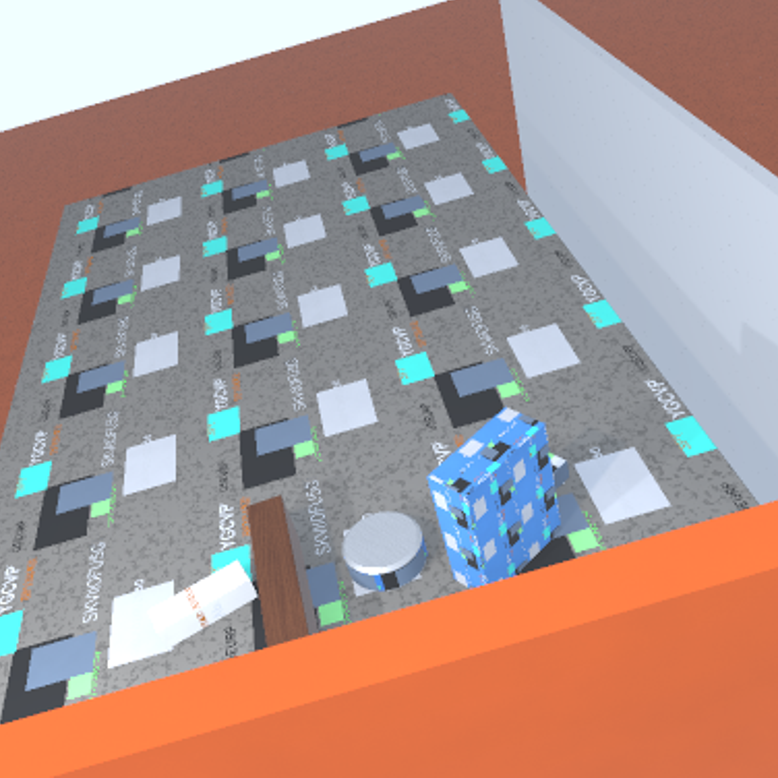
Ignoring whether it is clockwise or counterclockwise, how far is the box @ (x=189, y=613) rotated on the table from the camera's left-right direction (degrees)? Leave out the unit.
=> 30
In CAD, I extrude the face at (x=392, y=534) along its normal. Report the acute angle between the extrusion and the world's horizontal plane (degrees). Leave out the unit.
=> 90
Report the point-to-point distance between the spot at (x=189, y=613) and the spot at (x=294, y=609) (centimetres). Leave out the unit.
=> 14
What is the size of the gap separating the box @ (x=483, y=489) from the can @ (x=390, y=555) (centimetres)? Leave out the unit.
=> 4
